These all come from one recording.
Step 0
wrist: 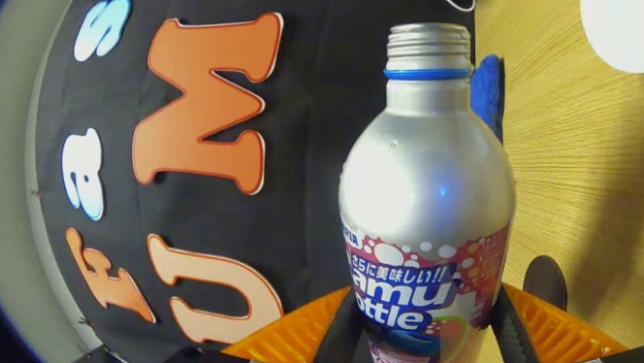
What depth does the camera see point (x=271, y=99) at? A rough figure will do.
I'd say 52 centimetres.
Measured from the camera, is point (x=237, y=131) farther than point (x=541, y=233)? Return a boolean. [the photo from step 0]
True
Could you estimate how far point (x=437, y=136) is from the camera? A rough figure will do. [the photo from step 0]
Roughly 8 centimetres.
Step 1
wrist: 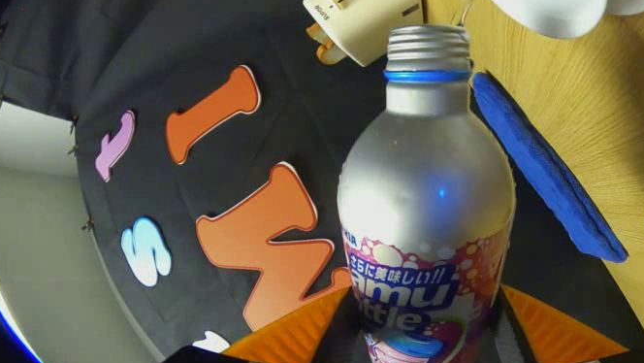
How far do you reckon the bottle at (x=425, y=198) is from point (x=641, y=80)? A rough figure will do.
approx 15 centimetres
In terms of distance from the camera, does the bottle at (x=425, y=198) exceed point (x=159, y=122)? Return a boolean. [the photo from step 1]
False
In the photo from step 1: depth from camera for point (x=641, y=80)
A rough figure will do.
The camera is 9 centimetres from point (x=641, y=80).
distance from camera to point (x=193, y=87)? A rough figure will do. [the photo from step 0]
Looks like 53 centimetres.
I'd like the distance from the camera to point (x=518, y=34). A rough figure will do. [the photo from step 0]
That's 28 centimetres.
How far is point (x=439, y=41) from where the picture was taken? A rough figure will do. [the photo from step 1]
Roughly 8 centimetres.
